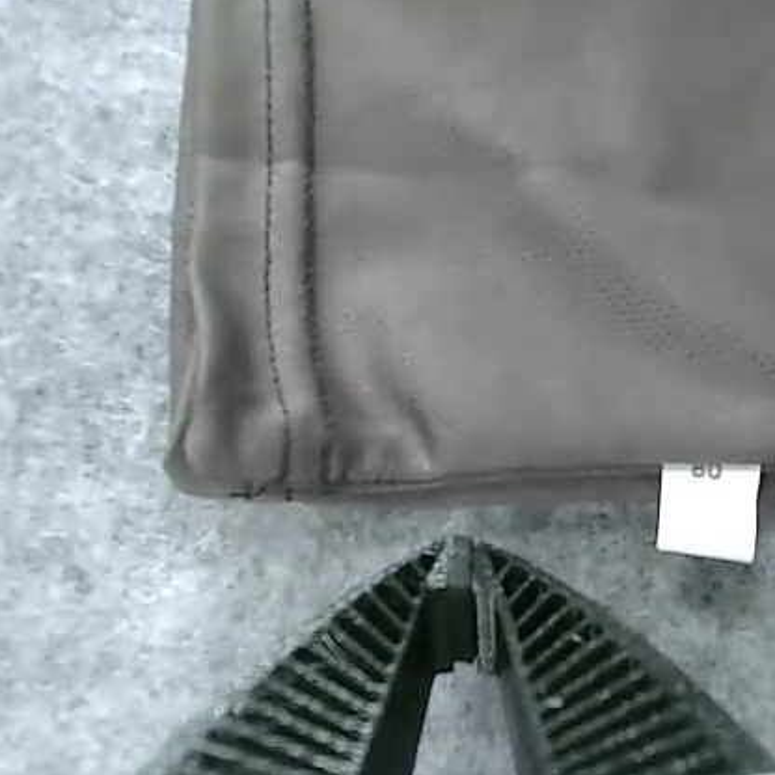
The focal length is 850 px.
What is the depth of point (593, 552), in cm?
13.7
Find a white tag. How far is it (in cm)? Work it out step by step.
Pixel: (708, 515)
Endpoints: (659, 508), (758, 514)
Apparent size = sqrt((758 - 659)^2 + (514 - 508)^2) = 99 px
Actual size ≈ 1.4 cm
Distance = focal length * actual size / apparent size = 850 * 1.4 / 99 = 12.0 cm
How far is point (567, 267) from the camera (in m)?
0.14
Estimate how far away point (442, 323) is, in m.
0.14
